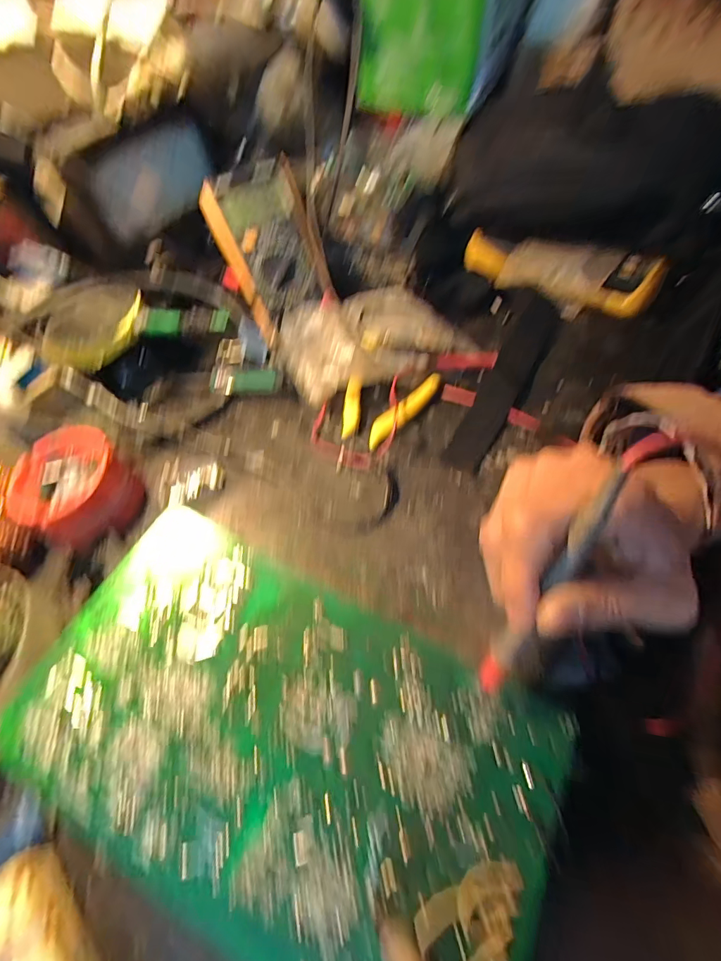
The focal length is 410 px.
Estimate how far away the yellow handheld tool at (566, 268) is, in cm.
41.5
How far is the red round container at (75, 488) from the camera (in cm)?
34.0
